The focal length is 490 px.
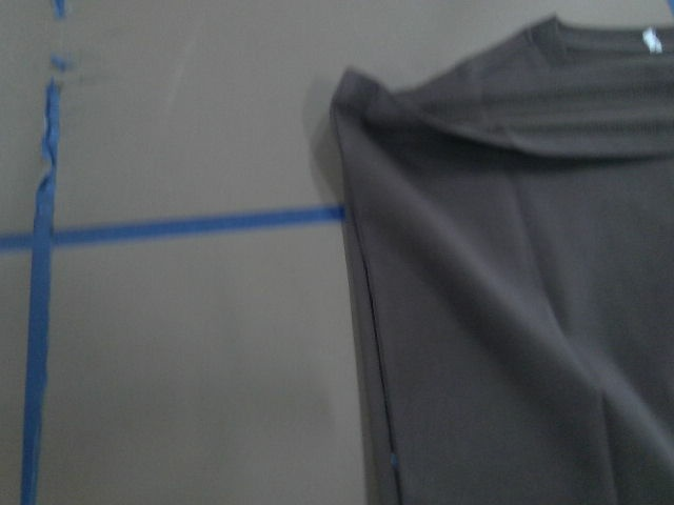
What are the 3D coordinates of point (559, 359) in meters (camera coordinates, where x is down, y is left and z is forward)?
(0.053, -0.114, 0.251)

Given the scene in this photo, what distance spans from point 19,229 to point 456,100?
0.251 m

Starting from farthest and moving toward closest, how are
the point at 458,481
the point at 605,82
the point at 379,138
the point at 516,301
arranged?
the point at 605,82
the point at 379,138
the point at 516,301
the point at 458,481

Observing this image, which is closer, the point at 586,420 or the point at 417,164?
the point at 586,420

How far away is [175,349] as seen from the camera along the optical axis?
24.0cm

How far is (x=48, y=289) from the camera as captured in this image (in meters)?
0.243

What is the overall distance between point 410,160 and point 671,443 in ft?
0.647

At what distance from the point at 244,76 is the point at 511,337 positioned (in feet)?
0.687

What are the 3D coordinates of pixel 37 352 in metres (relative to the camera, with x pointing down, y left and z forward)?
(0.047, 0.144, 0.234)

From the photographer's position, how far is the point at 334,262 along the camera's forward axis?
25.9 centimetres

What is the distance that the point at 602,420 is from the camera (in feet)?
0.799

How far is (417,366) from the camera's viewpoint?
245 millimetres

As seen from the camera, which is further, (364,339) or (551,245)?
(551,245)

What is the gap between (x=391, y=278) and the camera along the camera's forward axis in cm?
25.8

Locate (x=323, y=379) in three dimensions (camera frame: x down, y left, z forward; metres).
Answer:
(0.061, 0.007, 0.241)

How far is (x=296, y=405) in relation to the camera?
0.776ft

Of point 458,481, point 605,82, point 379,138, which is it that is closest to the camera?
point 458,481

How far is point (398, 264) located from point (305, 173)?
7.2cm

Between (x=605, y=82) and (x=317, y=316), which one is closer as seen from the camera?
(x=317, y=316)

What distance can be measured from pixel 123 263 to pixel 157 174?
0.171 ft

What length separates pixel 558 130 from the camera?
290 millimetres

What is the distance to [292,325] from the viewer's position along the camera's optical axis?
0.812 ft
